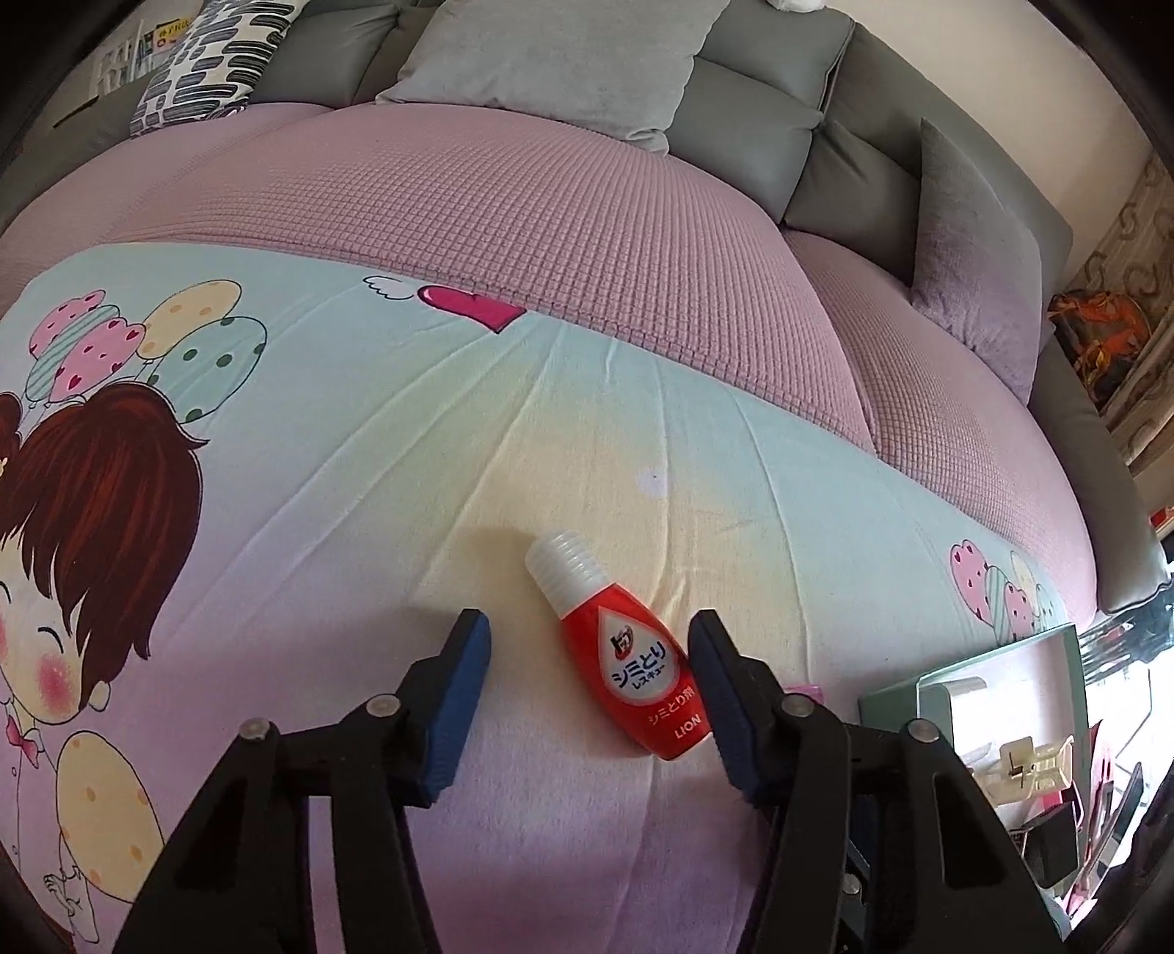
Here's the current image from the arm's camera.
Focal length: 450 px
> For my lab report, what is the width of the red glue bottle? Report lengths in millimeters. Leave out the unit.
26
